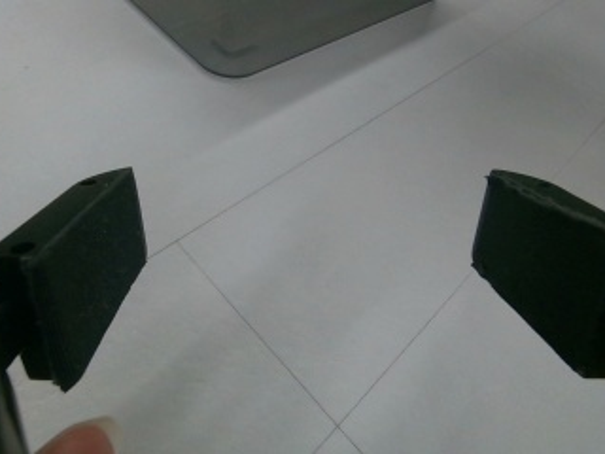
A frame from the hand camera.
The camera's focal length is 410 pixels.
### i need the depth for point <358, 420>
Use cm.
14.3

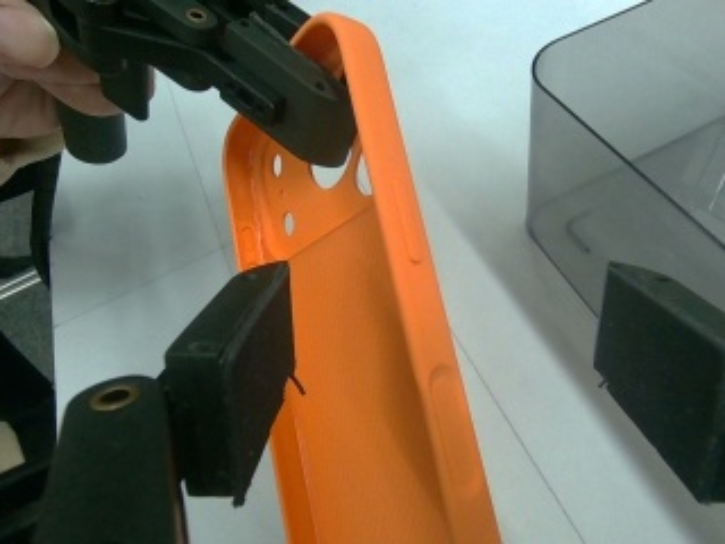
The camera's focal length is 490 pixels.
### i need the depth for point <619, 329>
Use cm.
9.0

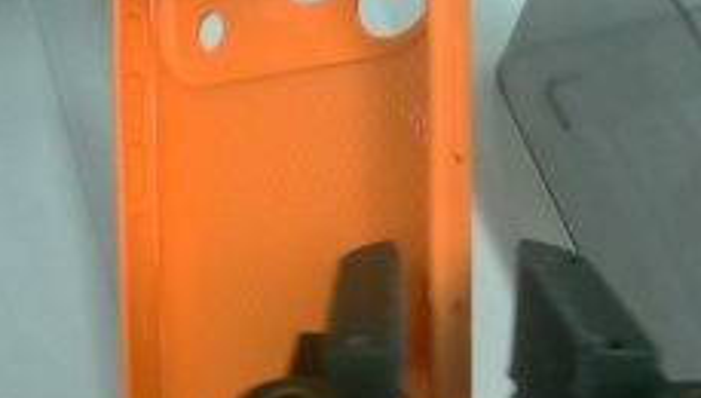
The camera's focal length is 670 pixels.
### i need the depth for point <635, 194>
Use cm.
19.1

